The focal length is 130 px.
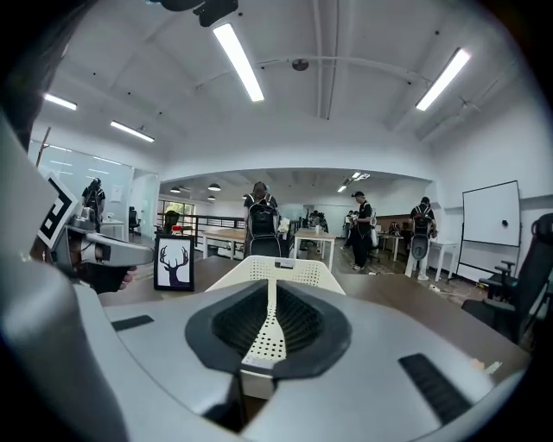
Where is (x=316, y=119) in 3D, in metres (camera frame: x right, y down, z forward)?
(0.972, -2.265, 2.527)

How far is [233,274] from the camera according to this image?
0.303 m

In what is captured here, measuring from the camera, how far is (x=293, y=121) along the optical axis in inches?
104.18

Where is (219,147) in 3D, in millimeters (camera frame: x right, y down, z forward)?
(-1483, -1879, 3092)

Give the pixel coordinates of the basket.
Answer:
(277, 264)

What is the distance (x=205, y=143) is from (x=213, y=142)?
0.315 metres

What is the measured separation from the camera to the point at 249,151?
290.4 centimetres

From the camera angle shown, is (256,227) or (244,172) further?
(244,172)

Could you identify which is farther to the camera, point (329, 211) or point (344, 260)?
point (329, 211)

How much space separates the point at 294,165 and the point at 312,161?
0.392 metres

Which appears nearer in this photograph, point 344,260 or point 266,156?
point 266,156

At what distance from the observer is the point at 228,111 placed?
269.9 centimetres

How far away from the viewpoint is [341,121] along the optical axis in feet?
7.865

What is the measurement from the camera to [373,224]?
2510 mm

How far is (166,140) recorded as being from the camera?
10.956 ft

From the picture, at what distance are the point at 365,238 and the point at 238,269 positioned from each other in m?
3.172

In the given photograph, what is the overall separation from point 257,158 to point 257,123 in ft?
3.157

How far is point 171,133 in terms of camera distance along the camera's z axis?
10.410ft
